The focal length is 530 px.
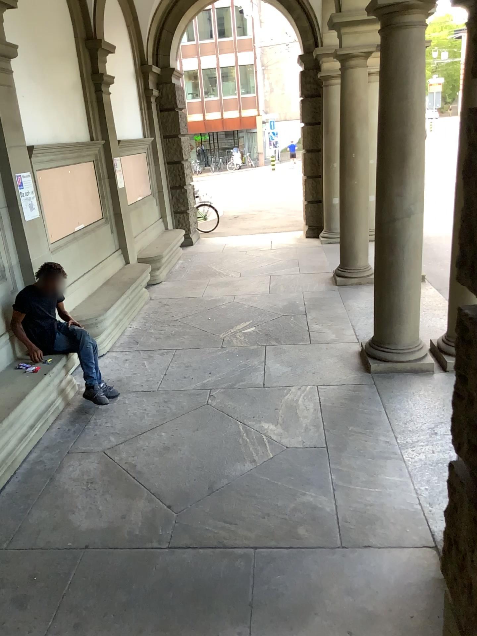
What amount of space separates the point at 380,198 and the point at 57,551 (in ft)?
12.4

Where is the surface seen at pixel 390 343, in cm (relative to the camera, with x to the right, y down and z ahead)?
(144, 30, 497)

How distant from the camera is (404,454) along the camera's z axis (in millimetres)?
3646

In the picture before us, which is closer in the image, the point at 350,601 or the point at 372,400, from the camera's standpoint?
the point at 350,601

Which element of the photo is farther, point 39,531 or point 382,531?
point 39,531

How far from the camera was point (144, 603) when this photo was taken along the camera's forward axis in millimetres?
2650

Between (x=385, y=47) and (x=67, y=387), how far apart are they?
3.99 metres

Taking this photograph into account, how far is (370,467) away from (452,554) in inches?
77.7

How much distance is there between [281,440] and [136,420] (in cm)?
124

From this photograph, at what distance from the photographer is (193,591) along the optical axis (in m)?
2.69

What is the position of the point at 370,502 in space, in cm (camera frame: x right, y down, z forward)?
(81, 117, 323)

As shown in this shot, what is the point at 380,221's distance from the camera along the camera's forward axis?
15.8 ft

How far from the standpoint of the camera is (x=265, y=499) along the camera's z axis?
3342 millimetres

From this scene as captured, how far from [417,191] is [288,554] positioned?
10.0 feet

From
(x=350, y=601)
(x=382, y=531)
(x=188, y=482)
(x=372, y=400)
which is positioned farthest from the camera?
(x=372, y=400)

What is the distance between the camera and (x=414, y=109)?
4246 millimetres

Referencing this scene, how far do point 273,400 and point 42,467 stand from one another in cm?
190

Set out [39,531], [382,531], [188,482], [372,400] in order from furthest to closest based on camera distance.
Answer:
1. [372,400]
2. [188,482]
3. [39,531]
4. [382,531]

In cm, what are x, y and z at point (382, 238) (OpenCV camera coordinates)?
(132, -66, 481)

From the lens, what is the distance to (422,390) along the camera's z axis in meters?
4.56

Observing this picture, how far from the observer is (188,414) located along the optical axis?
4.41 m

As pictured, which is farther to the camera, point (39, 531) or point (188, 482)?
point (188, 482)

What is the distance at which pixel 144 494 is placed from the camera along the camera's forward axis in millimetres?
3461
